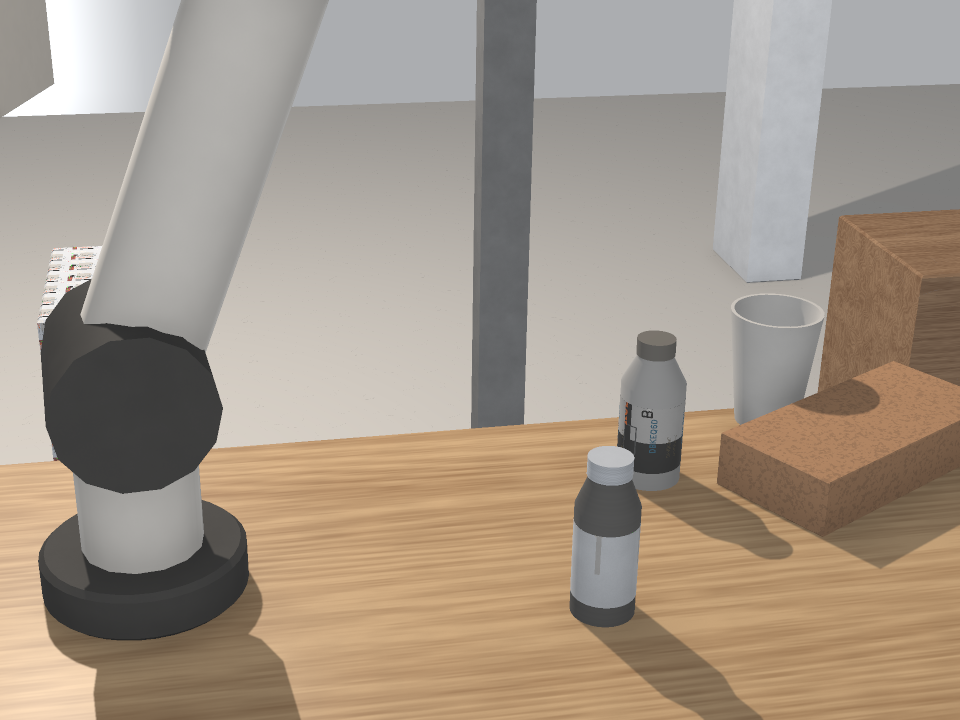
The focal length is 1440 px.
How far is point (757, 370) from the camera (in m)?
1.192
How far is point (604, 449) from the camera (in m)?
0.935
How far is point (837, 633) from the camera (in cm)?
95.1
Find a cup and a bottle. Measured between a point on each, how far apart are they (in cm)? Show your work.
Cup: at (772, 351), depth ≈ 117.8 cm
Bottle: at (653, 411), depth ≈ 109.5 cm
Gap across the image ≈ 11.7 cm
Depth gap = 117.8 − 109.5 = 8.3 cm
Distance = √(gap across the image² + depth gap²) = √(11.7² + 8.3²) = 14.3 cm
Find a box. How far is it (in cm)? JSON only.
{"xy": [846, 447], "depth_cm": 109.5}
